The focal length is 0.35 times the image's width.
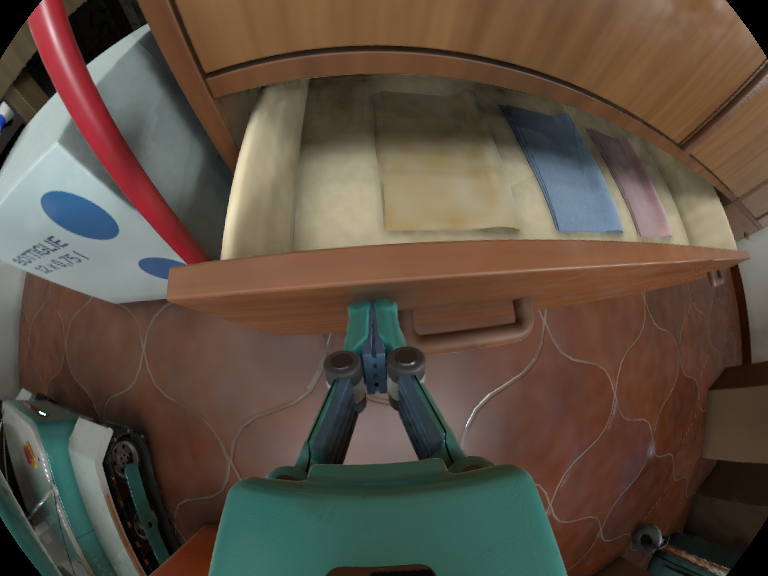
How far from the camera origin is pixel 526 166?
1.199 feet

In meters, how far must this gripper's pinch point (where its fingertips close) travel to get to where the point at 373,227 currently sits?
0.207

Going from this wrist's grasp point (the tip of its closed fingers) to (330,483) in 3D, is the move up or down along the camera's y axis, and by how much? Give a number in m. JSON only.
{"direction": "down", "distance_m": 0.020}

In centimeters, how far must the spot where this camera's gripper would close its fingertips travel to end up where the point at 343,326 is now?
12.1

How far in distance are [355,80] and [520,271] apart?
0.483 m

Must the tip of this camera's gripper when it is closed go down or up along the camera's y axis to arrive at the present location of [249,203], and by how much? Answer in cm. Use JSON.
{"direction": "up", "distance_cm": 8.4}

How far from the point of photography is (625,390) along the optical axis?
1.278 feet

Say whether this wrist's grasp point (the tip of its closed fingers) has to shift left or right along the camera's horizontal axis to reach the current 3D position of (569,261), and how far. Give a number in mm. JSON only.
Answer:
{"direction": "right", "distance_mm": 105}

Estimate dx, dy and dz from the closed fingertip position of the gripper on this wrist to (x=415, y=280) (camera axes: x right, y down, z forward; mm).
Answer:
(18, -26, -20)

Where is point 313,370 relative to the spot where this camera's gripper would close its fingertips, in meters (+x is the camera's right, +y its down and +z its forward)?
(-0.099, 0.098, 0.240)

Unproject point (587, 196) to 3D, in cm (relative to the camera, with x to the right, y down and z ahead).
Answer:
(35.5, -16.0, 35.8)

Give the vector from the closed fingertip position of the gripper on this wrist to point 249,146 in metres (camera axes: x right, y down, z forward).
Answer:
(-0.097, -0.130, 0.032)

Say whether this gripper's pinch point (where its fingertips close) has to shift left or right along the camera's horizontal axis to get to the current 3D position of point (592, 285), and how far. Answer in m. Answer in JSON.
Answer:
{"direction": "right", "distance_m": 0.183}

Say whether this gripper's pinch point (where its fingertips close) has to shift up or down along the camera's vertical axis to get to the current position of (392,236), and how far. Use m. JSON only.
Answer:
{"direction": "up", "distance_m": 0.084}

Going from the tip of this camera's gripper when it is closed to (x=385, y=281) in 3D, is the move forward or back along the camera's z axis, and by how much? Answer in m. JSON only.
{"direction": "back", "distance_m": 0.022}

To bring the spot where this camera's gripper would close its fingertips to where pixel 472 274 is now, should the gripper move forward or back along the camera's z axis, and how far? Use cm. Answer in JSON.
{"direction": "back", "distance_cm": 1.9}

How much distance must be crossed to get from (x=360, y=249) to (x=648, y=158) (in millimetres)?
929

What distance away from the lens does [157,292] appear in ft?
1.111

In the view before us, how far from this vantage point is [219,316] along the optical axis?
0.498 ft

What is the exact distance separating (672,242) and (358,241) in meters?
0.731
